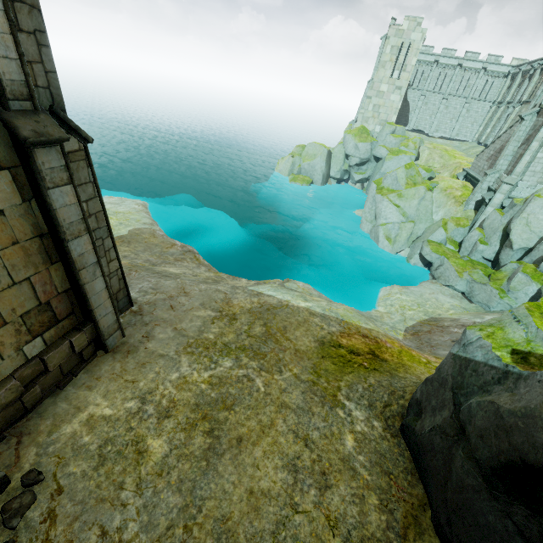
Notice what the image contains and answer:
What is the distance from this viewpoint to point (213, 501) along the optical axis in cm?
579

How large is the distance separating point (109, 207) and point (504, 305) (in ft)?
102

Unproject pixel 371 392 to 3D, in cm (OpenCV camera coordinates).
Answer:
(299, 362, 813)

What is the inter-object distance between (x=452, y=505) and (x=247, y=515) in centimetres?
394

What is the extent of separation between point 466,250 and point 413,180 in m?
8.92

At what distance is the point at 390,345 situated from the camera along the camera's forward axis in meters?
10.6

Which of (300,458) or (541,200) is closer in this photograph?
(300,458)

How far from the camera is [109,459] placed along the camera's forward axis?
19.9 feet

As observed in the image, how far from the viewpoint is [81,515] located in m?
5.22

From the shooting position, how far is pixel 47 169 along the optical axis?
548cm

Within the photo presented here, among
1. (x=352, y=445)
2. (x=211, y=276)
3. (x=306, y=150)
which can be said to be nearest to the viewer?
(x=352, y=445)

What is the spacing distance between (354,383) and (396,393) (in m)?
1.20

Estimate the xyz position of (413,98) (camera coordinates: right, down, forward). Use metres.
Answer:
(25.62, -31.12, 48.94)

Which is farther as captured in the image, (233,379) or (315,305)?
(315,305)

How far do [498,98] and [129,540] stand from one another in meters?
66.1

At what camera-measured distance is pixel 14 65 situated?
15.8ft

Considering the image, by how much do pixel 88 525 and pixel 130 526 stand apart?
74 centimetres

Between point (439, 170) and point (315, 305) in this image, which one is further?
point (439, 170)

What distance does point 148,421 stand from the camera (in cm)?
681

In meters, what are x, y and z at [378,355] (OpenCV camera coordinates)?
(3.80, 2.99, 9.61)

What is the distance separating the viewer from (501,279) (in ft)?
57.8

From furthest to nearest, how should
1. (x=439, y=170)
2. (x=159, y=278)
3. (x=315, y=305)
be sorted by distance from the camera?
(x=439, y=170) → (x=159, y=278) → (x=315, y=305)

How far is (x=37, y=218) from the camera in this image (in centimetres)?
584
